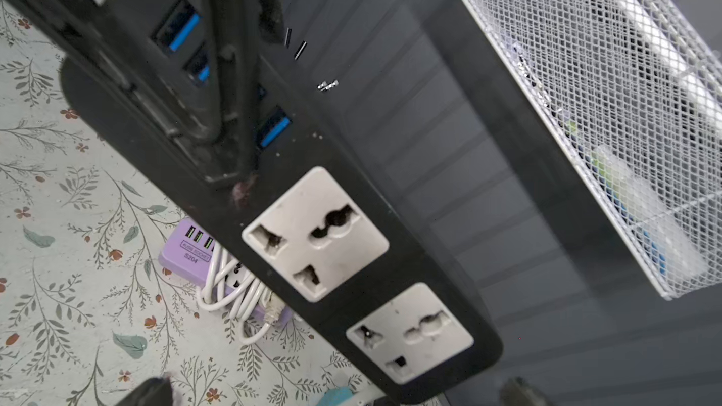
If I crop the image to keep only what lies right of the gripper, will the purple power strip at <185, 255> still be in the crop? no
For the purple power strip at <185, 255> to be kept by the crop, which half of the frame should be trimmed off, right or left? right
